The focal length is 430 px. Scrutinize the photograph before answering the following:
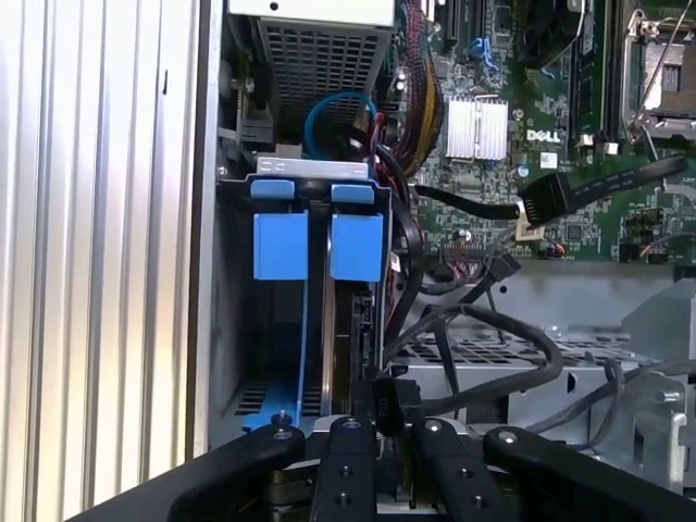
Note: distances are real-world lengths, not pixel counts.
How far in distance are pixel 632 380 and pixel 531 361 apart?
54mm

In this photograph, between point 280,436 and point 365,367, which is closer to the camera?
point 280,436

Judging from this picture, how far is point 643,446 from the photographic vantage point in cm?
19.8

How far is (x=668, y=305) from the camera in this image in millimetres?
261

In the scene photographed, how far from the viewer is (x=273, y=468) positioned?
0.100m

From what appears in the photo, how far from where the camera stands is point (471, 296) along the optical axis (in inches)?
11.93

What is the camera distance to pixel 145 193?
12.43 inches

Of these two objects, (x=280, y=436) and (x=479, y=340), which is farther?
(x=479, y=340)

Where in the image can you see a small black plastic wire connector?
(387, 395)

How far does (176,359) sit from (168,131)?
170mm

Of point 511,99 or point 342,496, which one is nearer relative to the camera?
point 342,496

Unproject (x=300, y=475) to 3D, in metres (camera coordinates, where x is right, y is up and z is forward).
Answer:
(-0.012, -0.051, 0.103)

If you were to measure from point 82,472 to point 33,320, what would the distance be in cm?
11.8

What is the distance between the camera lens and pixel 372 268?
0.565 feet

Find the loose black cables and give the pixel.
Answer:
(507, 322)

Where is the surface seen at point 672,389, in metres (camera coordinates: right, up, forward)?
(0.140, -0.054, 0.184)

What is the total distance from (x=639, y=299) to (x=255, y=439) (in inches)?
13.65

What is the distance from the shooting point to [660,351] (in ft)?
0.862

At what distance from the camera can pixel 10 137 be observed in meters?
0.307
